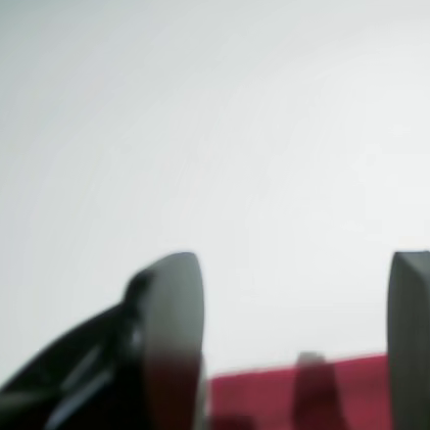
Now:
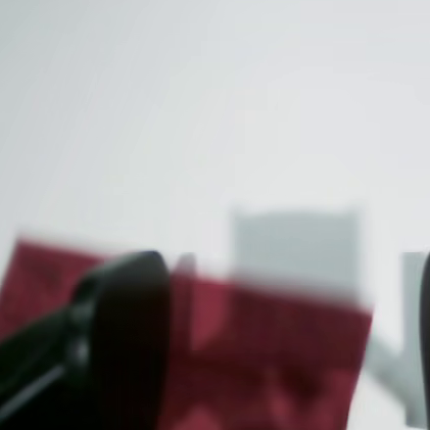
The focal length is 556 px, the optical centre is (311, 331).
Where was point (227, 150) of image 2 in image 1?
out of view
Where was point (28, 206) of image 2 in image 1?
out of view
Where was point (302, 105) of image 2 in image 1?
out of view
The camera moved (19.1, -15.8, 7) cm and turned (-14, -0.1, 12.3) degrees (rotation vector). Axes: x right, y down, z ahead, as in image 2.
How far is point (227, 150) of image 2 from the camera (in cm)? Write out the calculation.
Match in image 1: out of view, so can't triangulate
Estimated depth ≈ 14.8 cm
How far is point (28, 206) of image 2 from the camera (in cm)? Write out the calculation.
Match in image 1: out of view, so can't triangulate
Estimated depth ≈ 15.9 cm
